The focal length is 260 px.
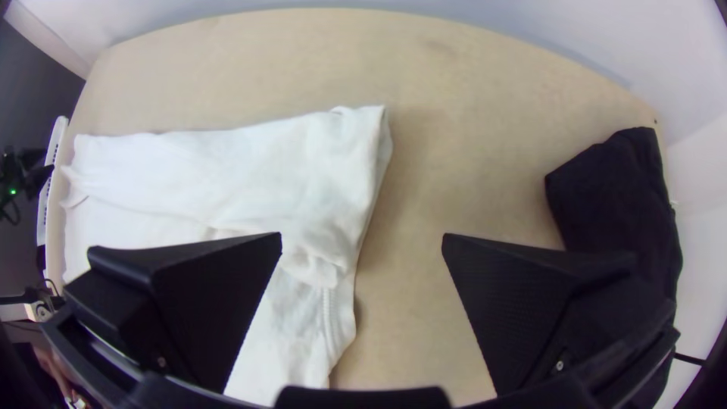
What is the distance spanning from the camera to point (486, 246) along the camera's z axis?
75 mm

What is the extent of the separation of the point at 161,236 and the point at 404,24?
0.32 meters

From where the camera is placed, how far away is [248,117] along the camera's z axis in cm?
21.5

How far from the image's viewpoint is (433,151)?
0.605ft

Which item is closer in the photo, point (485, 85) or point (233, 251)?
point (233, 251)

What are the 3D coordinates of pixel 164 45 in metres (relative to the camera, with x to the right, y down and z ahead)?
(-0.315, -0.203, 0.281)

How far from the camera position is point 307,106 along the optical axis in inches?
8.21

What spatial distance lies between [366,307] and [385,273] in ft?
0.09

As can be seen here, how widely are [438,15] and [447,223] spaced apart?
231mm

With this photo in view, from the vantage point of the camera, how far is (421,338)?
0.504 ft

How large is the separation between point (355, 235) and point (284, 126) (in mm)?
100

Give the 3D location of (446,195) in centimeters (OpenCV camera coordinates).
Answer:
(5.8, 1.5, 17.6)

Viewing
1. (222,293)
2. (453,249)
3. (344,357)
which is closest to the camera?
(222,293)

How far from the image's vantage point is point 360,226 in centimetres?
16.7

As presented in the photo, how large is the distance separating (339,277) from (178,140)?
8.60 inches

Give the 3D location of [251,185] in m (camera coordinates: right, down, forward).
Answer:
(-0.089, 0.010, 0.192)

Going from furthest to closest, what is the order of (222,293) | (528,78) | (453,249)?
(528,78) > (453,249) > (222,293)

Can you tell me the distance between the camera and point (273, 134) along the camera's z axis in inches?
7.76

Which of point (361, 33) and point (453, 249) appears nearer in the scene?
point (453, 249)

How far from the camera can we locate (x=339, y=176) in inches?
6.87

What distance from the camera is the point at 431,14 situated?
245mm

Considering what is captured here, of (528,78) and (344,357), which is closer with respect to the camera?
(344,357)

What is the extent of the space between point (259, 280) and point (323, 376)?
5.38 inches
